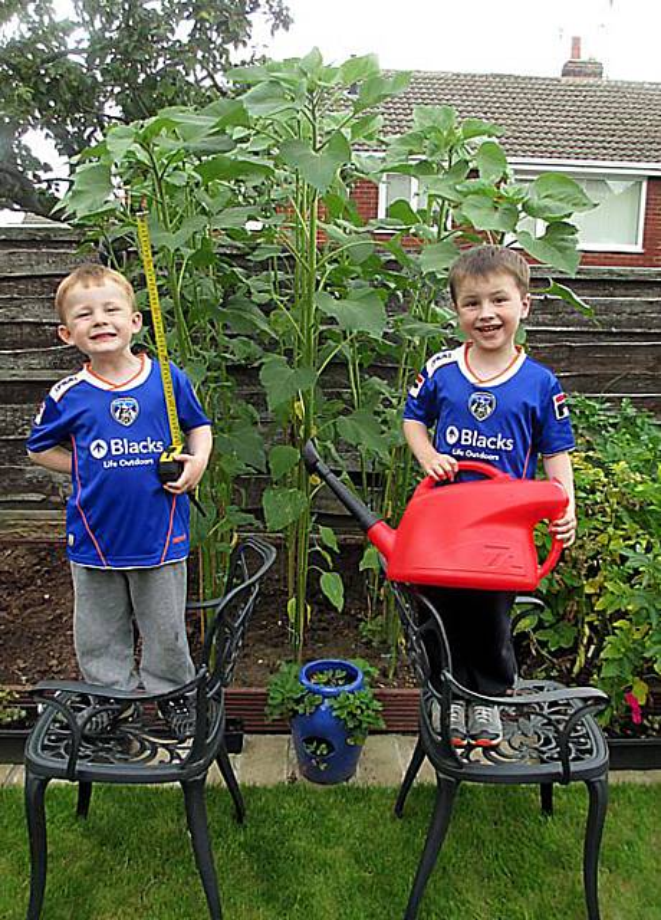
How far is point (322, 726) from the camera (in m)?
2.123
